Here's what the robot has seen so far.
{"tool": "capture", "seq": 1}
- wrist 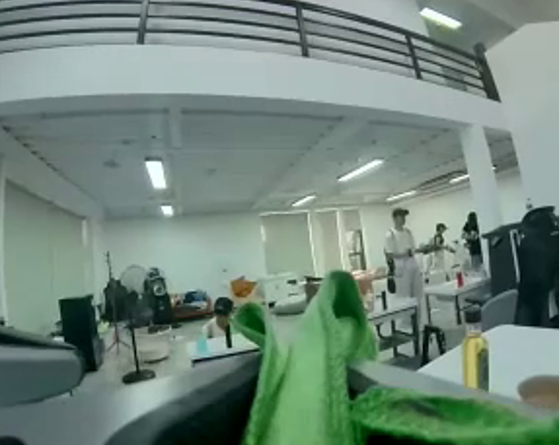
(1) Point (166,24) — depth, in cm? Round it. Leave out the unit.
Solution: 220
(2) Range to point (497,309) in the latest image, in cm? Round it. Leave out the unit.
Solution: 116
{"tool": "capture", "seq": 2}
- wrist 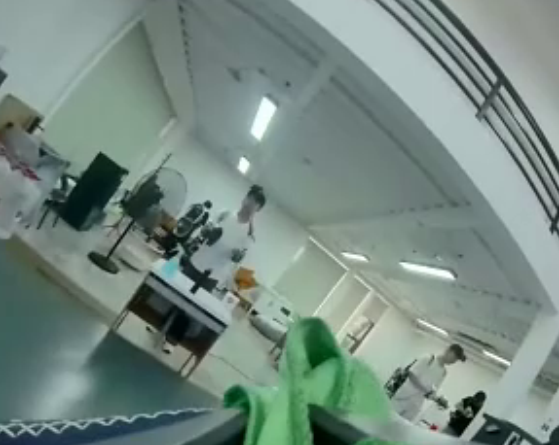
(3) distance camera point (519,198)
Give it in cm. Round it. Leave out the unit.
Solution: 206
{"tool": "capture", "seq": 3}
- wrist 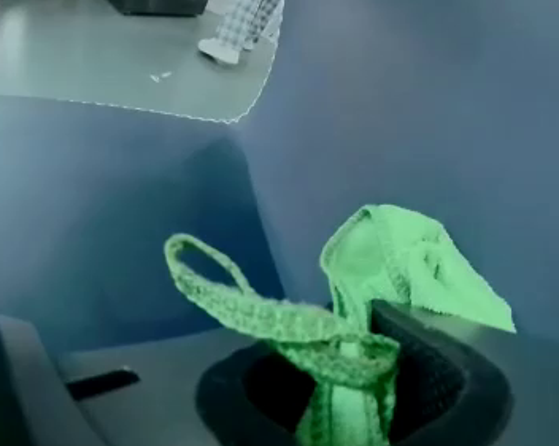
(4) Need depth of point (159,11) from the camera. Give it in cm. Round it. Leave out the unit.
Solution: 110
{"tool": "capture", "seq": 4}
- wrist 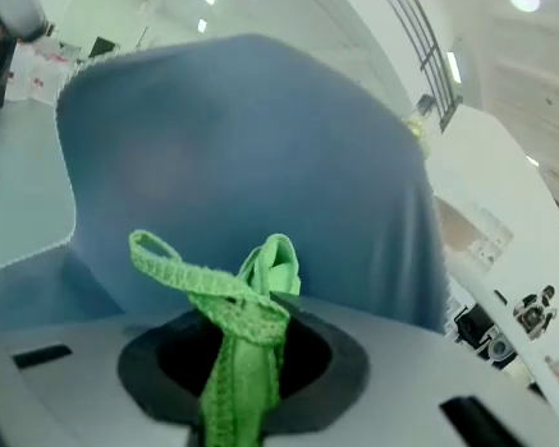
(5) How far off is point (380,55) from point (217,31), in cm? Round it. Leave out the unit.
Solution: 451
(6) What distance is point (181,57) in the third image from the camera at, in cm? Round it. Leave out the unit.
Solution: 102
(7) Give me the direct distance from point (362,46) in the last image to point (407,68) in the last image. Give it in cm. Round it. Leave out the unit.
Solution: 70
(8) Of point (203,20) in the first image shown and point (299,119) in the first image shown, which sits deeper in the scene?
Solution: point (299,119) in the first image shown
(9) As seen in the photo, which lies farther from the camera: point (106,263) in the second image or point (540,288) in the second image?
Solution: point (106,263) in the second image
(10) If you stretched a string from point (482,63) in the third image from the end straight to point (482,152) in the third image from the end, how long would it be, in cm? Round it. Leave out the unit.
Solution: 102
